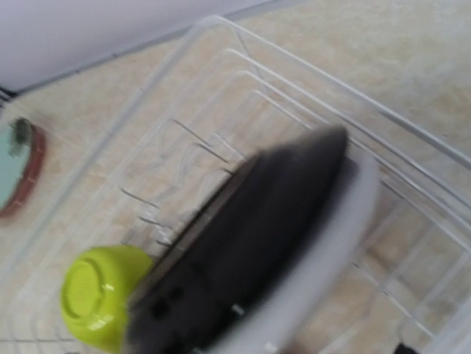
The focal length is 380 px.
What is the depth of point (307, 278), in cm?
13.7
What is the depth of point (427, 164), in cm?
29.1
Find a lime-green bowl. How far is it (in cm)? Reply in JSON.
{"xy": [105, 274], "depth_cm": 32.5}
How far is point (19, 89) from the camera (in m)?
0.815
